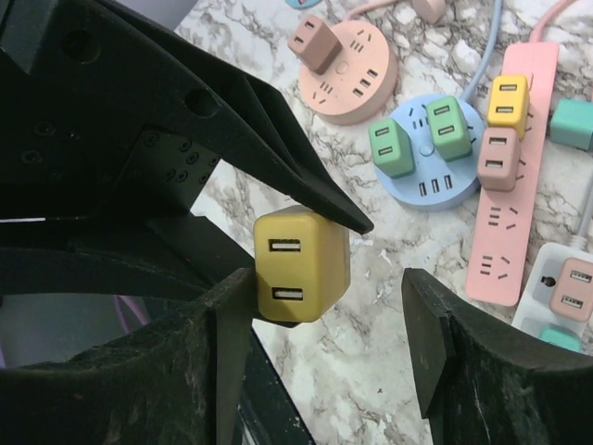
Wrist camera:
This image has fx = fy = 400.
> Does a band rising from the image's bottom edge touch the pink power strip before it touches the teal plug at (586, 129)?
yes
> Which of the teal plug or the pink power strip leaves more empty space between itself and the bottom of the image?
the teal plug
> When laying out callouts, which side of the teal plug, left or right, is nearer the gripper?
left
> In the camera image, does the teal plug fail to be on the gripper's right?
no
